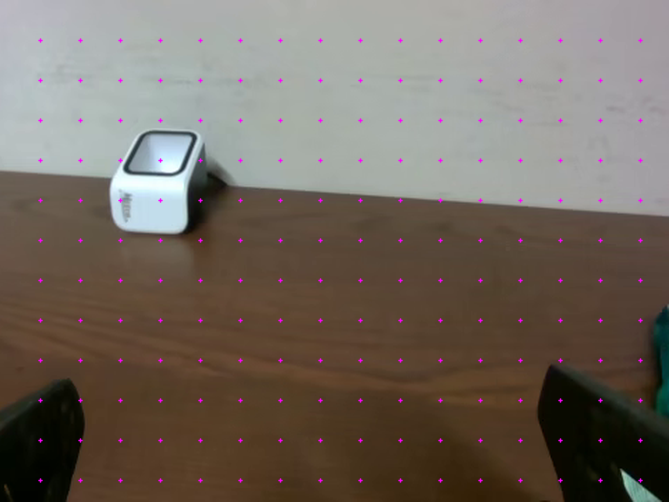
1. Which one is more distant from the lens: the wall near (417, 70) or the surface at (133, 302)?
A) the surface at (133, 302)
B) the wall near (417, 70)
B)
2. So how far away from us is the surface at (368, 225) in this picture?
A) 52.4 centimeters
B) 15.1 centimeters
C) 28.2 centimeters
A)
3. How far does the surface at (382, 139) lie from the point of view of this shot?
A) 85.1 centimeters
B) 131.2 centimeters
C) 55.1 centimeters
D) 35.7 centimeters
C)
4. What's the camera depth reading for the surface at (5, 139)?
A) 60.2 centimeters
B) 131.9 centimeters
A)
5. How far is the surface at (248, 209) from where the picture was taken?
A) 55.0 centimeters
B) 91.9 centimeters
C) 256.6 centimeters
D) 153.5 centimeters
A)
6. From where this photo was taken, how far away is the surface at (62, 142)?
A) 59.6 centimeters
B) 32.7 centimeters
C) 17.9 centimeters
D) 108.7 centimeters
A)
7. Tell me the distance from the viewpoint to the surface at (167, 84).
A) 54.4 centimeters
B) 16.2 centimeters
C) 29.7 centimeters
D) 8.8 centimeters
A)
